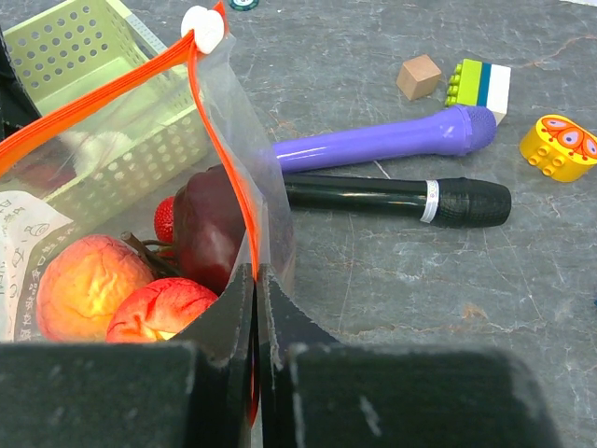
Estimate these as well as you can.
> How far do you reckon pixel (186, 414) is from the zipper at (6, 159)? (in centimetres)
15.7
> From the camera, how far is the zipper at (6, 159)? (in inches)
5.7
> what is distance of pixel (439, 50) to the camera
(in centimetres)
49.0
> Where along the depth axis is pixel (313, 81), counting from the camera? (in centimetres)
46.2
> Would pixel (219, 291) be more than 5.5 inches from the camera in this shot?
Yes.
